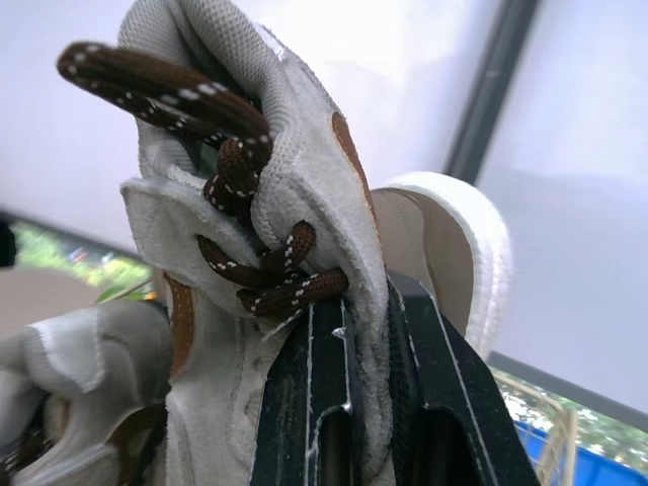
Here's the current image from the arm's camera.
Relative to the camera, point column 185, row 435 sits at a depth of 95 mm.
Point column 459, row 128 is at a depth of 614 mm.
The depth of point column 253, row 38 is 75 mm.
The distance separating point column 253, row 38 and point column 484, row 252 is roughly 114 mm.
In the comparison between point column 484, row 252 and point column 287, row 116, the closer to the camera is point column 287, row 116.
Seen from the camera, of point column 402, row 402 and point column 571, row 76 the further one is point column 571, row 76.
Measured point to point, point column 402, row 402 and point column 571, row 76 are 649 mm apart.
